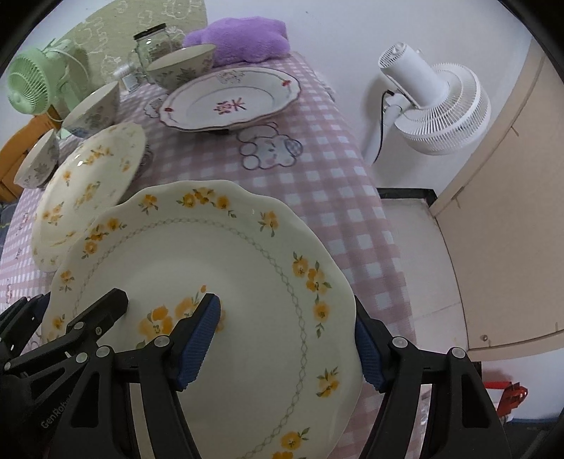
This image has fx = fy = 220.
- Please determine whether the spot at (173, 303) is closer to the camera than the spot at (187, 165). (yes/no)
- yes
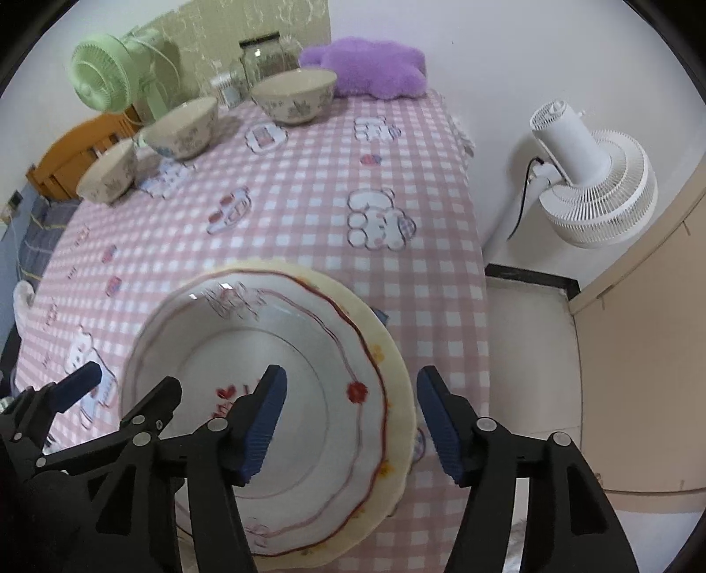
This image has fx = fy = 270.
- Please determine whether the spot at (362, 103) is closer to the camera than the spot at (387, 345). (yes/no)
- no
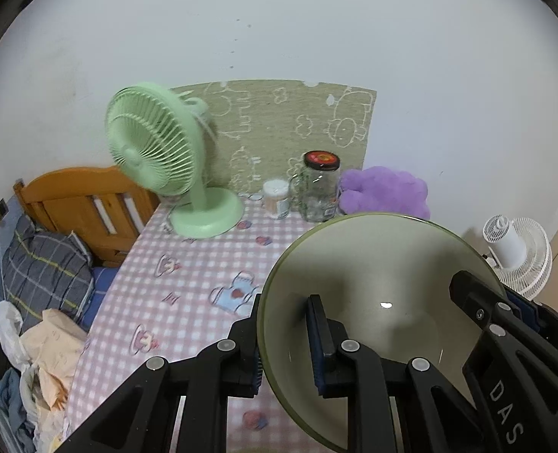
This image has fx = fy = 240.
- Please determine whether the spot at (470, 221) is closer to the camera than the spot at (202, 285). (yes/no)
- no
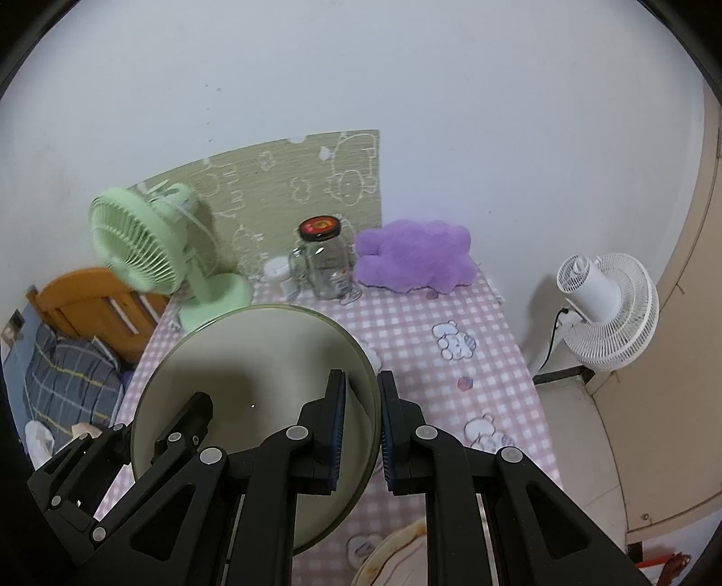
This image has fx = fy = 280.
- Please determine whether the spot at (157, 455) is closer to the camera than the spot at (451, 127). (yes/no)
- yes
